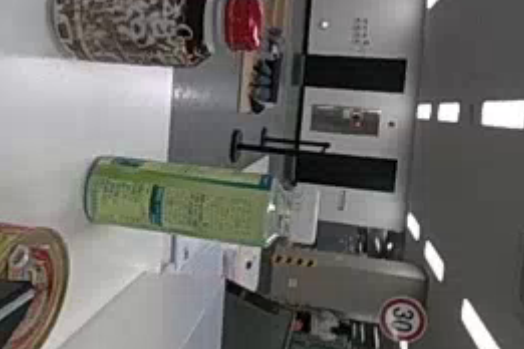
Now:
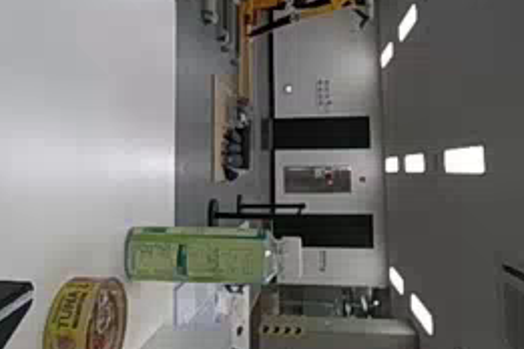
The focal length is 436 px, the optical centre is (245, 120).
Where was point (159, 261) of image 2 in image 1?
[127, 205]
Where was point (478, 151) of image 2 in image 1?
[521, 105]
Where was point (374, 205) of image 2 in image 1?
[400, 151]
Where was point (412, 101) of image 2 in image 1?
[455, 47]
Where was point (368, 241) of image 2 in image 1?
[389, 186]
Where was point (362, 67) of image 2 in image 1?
[406, 6]
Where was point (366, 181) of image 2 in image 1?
[395, 126]
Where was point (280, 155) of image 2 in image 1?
[309, 92]
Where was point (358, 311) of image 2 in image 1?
[371, 251]
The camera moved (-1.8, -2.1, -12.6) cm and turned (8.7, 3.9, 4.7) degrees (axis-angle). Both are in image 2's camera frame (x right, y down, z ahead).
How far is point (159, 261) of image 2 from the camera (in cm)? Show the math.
In image 1: (127, 205)
Lens distortion: small
Corrected for the turn = (127, 205) rotated by (-8.7, -3.9, -4.7) degrees = (99, 290)
Shift in x = 99 - 159 = -60 px
Pixels from centre = 99 - 245 = -146 px
Depth = (focal length * move right - pixels from centre * move ahead) / shift = (436 * (-1.8) - (-146) * (-12.6)) / (-60) = (-784.8 - 1839.6) / (-60) = -2624.4 / (-60) = 43.7 cm
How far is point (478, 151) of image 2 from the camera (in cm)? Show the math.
In image 1: (521, 105)
Lens distortion: small
Corrected for the turn = (521, 105) rotated by (-8.7, -3.9, -4.7) degrees = (482, 150)
Shift in x = 482 - 478 = 4 px, too small to triangulate
Depth by eye: about 449.1 cm
